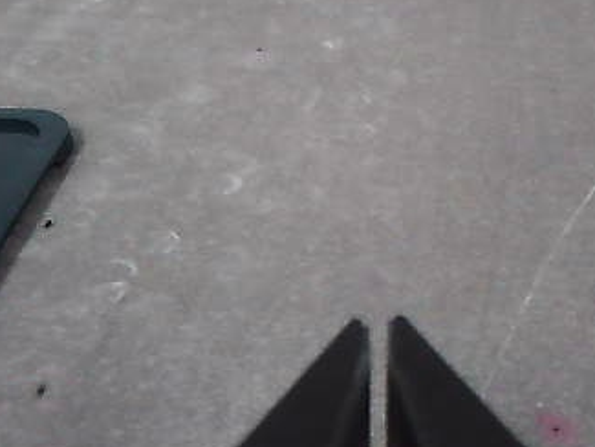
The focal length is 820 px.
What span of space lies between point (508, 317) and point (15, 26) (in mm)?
332

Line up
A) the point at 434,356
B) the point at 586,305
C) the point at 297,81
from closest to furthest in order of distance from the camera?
the point at 434,356, the point at 586,305, the point at 297,81

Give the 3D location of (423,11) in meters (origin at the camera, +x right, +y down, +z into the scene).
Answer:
(0.075, -0.125, 0.477)

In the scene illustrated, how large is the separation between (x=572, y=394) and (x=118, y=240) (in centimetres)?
17.5

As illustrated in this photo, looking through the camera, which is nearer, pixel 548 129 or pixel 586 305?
pixel 586 305

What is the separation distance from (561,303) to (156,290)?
144 millimetres

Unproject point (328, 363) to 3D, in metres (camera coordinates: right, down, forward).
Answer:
(0.004, 0.018, 0.107)

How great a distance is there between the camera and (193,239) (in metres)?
0.326

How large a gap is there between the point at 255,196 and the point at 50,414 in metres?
0.118

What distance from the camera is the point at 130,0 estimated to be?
498mm

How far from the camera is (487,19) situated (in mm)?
468

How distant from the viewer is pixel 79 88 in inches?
16.46

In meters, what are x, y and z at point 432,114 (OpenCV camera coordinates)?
(0.065, -0.052, 0.389)

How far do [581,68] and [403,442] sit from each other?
0.364 metres

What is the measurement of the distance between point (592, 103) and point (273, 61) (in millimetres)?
165

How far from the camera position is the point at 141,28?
0.468 metres

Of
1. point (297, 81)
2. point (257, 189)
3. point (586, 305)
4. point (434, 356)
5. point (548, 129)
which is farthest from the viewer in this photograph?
point (297, 81)

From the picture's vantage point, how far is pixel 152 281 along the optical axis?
308 millimetres

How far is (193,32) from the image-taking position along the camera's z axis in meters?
0.465

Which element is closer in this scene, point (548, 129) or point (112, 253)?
point (112, 253)

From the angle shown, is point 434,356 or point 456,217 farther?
point 456,217

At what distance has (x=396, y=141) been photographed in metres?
0.371

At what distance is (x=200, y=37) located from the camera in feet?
1.503
